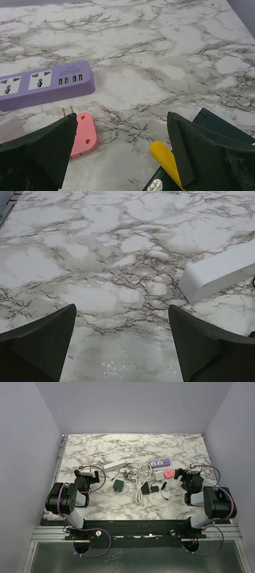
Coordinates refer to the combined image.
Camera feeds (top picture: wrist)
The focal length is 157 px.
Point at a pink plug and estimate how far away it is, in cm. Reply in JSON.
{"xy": [84, 135], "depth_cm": 20.4}
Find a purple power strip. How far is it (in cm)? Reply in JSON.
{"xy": [44, 81], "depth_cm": 24.0}
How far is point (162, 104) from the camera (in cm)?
24.0
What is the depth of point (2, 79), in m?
0.248
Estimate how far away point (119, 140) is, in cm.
21.4
